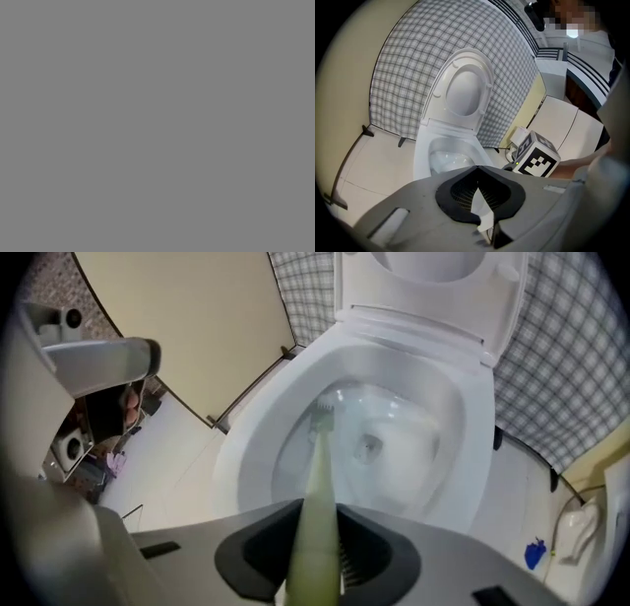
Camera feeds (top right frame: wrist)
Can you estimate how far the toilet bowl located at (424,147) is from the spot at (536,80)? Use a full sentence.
The spot at (536,80) and the toilet bowl located at (424,147) sit about 178.3 centimetres from each other.

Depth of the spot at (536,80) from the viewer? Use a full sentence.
The spot at (536,80) has a depth from the camera of 97.8 centimetres.

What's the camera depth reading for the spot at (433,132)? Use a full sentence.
The estimated depth of the spot at (433,132) from the camera is 35.0 centimetres.

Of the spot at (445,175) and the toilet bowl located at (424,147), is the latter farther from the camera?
Yes.

